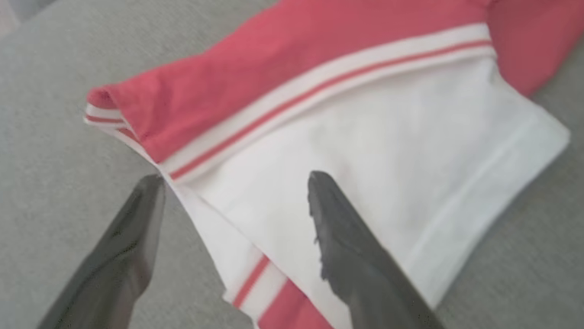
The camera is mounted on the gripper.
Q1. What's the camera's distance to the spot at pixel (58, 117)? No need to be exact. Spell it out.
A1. nine inches

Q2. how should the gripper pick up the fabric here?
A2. pinch a raised fold or an edge between the fingers and lift slowly, since it's soft and floppy.

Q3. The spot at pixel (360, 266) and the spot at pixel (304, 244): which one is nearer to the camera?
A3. the spot at pixel (360, 266)

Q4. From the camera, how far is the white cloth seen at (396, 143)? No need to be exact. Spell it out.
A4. seven inches

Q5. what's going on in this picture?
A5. a two-fingered dark gripper is over a crumpled red and white piece of fabric with striped trim, lying on a grey surface.

